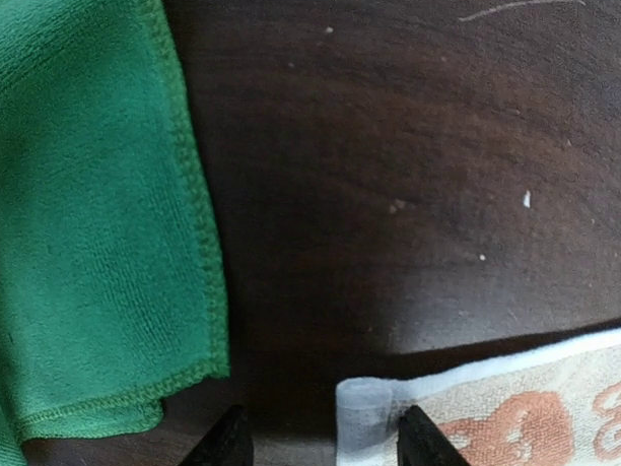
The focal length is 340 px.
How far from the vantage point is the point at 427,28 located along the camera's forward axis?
78 millimetres

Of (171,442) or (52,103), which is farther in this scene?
(171,442)

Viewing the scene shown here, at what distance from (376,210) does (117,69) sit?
7.9 centimetres

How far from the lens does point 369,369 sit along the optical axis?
0.092m

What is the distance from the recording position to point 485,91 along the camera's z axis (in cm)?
7.9

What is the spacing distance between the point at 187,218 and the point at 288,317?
0.037 metres

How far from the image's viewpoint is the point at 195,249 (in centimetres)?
8.5

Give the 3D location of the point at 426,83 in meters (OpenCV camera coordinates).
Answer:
(0.030, -0.039, 0.080)

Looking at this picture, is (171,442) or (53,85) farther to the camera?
(171,442)

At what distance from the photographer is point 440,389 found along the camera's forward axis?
9.1cm

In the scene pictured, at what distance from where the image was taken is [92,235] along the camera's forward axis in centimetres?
8.2

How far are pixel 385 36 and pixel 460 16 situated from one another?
0.078ft

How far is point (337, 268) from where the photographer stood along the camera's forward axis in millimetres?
88

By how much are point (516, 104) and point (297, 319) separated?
8.6cm

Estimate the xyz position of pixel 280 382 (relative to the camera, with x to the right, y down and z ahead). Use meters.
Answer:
(-0.009, 0.044, 0.093)

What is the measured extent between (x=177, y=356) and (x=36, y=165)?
7.1cm

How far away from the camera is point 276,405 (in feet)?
0.310

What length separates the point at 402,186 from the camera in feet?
0.276

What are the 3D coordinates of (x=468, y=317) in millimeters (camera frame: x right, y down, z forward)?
(45, 24, 88)

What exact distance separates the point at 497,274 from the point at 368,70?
66 millimetres
